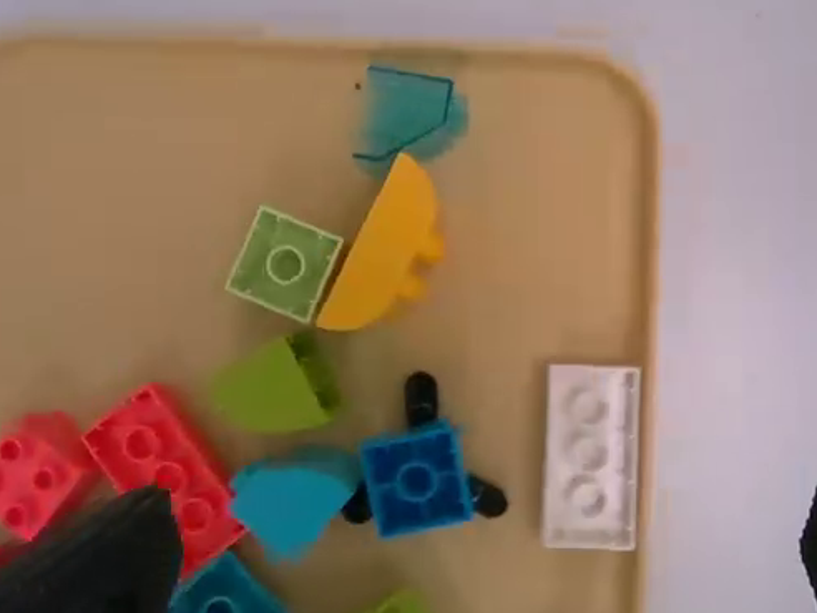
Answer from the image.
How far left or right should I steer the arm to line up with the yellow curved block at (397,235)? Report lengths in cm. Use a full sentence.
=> In the left-right direction, the yellow curved block at (397,235) is displaced from the claw by 3.2 cm to the left.
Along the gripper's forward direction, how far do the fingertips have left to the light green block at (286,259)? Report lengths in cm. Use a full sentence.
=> Measured along the approach axis, the fingertips are short of the light green block at (286,259) by 13.7 cm.
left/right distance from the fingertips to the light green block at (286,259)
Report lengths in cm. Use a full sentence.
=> The lateral move that lines the hand up with the light green block at (286,259) is 7.2 cm to the left.
